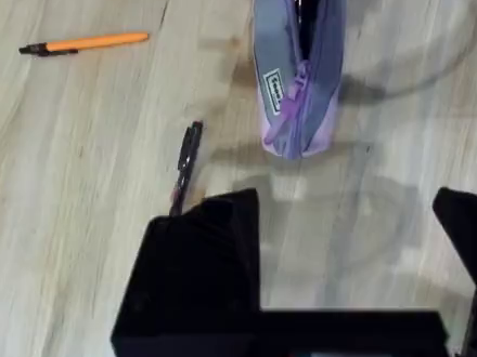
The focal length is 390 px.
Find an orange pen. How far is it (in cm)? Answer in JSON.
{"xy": [61, 48], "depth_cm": 43.2}
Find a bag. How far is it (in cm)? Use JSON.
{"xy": [297, 39], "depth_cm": 32.0}
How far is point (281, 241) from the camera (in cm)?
41.1
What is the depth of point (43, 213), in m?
0.436
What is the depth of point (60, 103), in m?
0.438
